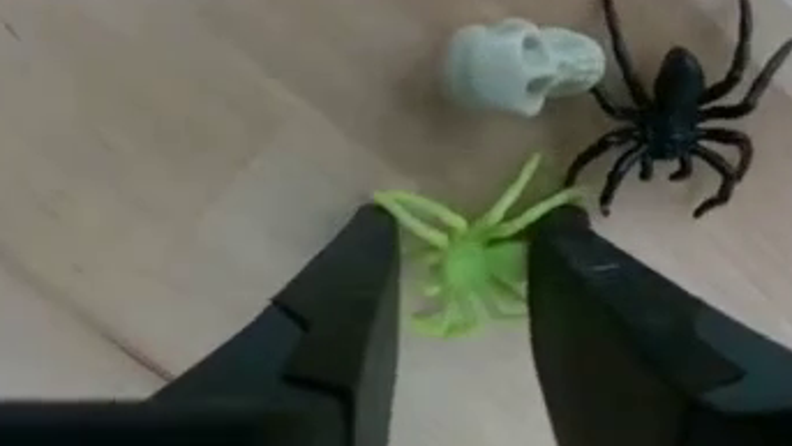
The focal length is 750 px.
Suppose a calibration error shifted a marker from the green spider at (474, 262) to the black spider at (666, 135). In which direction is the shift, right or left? Right
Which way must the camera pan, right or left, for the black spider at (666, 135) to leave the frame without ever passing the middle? Left
